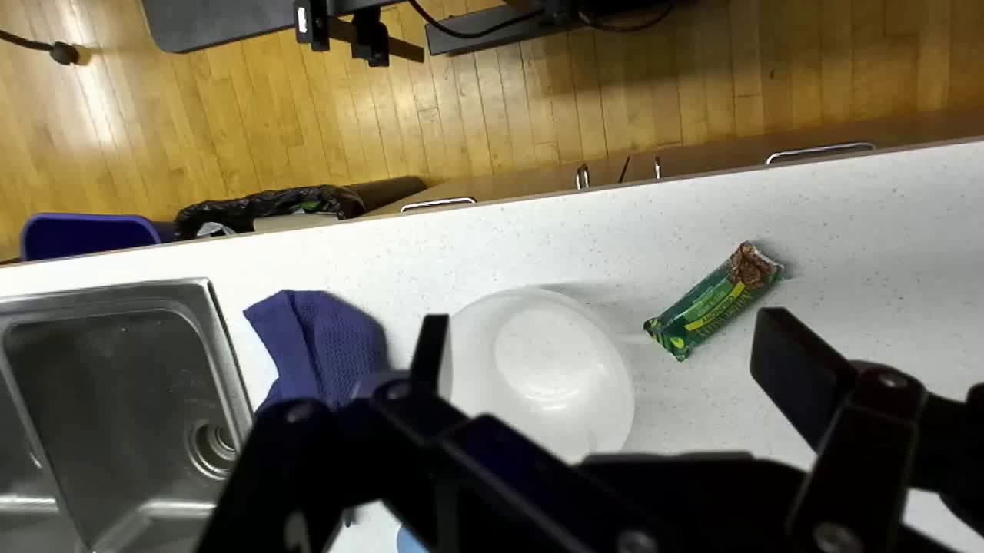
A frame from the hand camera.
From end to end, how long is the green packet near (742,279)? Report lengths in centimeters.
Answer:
12.7 centimeters
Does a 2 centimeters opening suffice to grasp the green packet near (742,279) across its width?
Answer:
No
